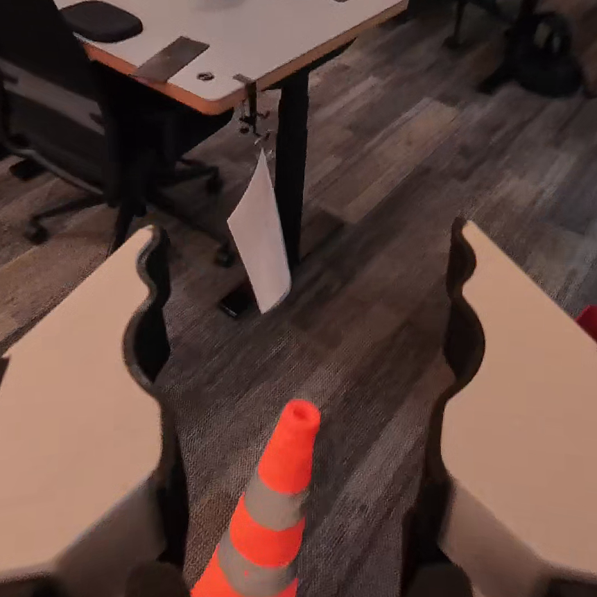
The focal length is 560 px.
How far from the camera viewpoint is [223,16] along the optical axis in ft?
4.170

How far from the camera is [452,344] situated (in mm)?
106

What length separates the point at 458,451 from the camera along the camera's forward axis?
75mm

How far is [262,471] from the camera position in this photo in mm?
730

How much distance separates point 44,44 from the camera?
1.216 meters

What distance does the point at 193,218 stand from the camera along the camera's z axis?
178.3 cm

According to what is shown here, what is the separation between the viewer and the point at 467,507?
0.069 metres
